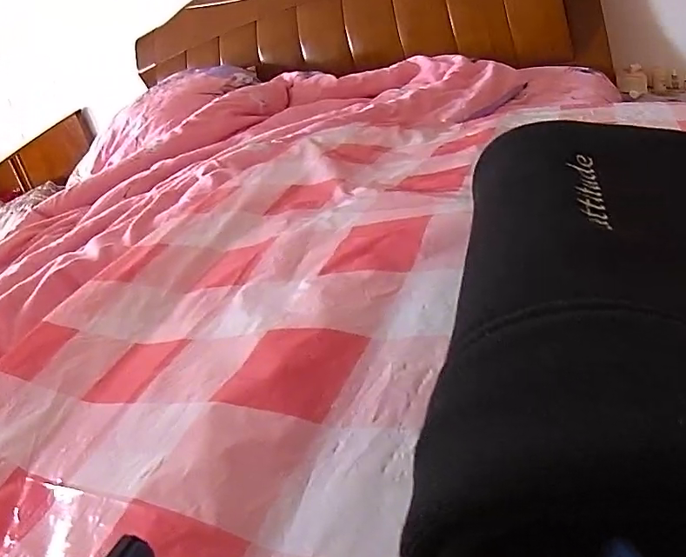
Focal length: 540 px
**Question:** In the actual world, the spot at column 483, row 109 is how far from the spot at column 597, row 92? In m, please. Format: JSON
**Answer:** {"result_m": 0.343}

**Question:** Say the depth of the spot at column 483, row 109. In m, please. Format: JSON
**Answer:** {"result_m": 1.106}

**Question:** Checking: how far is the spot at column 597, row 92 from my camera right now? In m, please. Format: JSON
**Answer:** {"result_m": 1.179}

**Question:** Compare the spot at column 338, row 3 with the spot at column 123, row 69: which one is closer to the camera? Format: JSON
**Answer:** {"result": "spot at column 338, row 3"}

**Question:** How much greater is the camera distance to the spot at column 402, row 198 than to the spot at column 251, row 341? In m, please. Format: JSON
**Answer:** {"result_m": 0.112}

